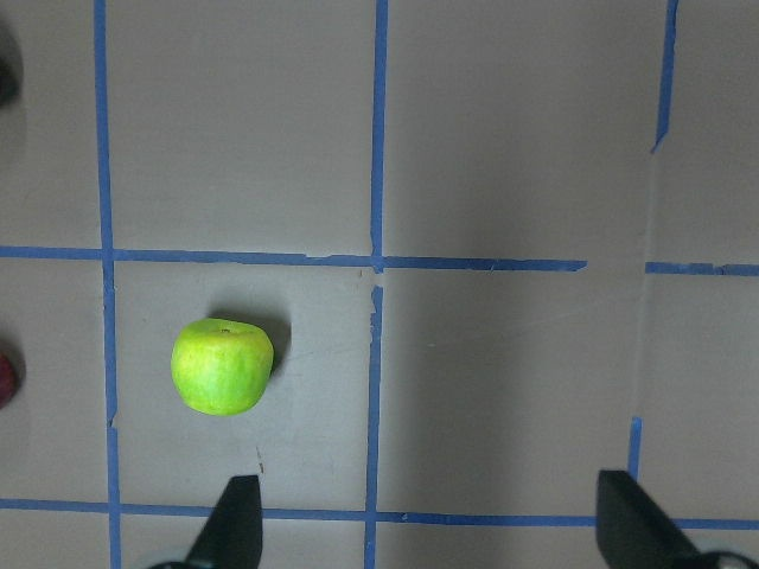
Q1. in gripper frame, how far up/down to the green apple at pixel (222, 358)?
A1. Move 2.8 centimeters down.

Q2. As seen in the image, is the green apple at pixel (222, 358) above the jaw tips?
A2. Yes.

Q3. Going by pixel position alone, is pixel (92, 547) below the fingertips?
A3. Yes.

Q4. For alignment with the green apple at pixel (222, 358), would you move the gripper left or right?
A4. Left, judging by the image.

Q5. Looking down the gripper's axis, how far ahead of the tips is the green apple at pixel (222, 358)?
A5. 26.1 centimeters in the pointing direction.

